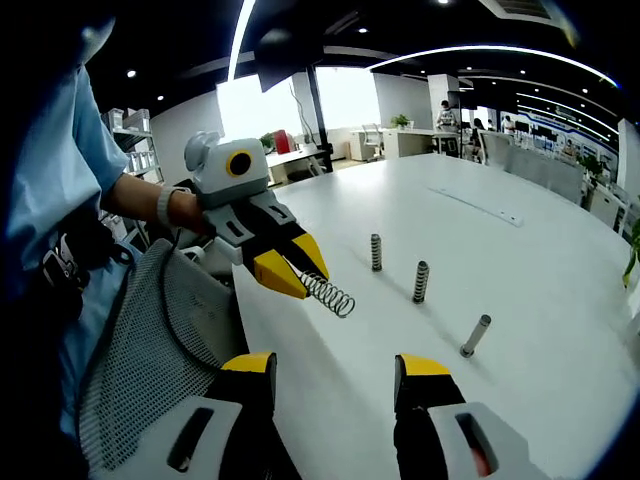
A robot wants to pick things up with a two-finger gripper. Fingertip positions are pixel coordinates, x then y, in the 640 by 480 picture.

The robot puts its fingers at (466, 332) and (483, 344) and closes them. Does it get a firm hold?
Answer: Yes

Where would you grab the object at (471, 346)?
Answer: [[451, 345], [496, 330]]

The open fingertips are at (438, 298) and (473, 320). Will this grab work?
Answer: No

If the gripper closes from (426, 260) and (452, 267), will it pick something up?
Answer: No

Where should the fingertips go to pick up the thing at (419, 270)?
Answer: [[406, 281], [434, 286]]

